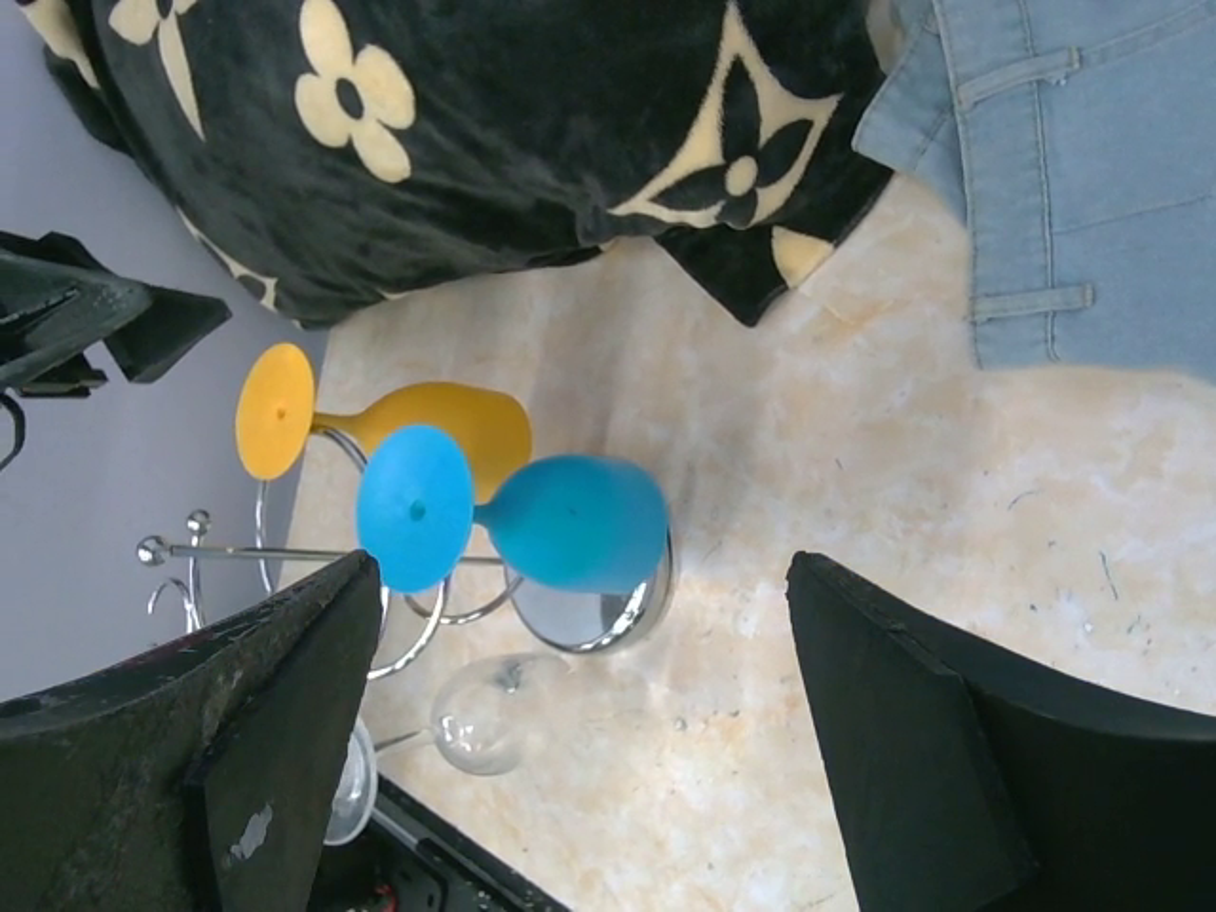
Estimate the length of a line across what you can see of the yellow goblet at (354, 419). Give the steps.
Real size ≈ 17.8 cm
Opposite edges: (239, 408), (530, 438)
Size in pixels = √((530 - 239)² + (438 - 408)²) = 293 px
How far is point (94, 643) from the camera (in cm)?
73.7
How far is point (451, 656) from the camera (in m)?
0.64
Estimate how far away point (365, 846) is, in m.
0.65
